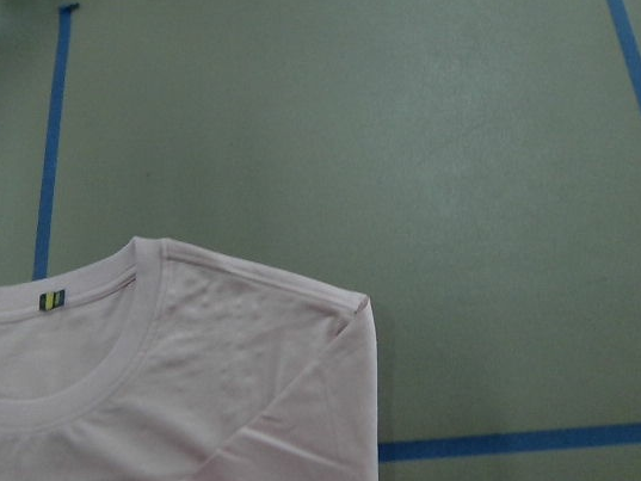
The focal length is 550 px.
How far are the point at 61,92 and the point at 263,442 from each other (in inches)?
11.57

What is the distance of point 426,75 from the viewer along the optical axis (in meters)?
0.377

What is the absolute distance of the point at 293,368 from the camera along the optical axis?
31.6cm

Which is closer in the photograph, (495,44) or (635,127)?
(635,127)

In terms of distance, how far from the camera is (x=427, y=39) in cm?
38.7

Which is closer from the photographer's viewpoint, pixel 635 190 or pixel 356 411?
pixel 356 411

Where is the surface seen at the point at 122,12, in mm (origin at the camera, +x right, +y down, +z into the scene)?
(-155, -179, 427)

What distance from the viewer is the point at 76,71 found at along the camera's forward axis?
1.353 feet

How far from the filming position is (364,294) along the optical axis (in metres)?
0.327

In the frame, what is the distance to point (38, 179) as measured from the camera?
38.3 centimetres

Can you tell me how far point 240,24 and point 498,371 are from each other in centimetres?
30.0

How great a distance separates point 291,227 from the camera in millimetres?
349

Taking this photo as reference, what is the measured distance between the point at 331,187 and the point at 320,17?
0.139 metres

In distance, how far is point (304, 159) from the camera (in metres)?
0.365

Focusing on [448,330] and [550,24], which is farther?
[550,24]

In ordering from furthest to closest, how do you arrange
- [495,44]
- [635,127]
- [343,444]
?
[495,44] > [635,127] > [343,444]

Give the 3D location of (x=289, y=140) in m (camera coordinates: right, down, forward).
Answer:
(-0.021, -0.068, 0.371)

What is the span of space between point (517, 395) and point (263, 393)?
140 millimetres

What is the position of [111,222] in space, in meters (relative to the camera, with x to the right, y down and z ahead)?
(-0.140, -0.012, 0.365)

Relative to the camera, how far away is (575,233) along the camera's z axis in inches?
12.98

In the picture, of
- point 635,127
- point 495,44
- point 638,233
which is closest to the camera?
point 638,233

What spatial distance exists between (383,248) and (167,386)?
153mm

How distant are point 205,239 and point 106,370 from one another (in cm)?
10.0
